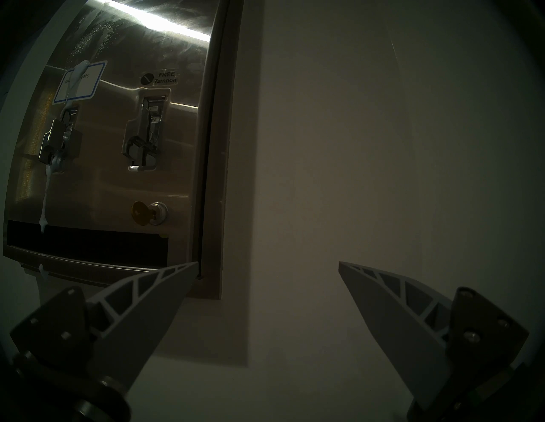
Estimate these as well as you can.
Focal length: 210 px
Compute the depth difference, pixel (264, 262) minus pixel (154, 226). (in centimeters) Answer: Approx. 5.1 centimeters.
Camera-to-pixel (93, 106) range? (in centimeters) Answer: Approx. 20.3 centimeters.
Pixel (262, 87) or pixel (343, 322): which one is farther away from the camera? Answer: Pixel (262, 87).
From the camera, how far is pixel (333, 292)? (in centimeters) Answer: Approx. 23.6 centimeters.
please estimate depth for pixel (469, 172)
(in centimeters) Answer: Approx. 26.0 centimeters.
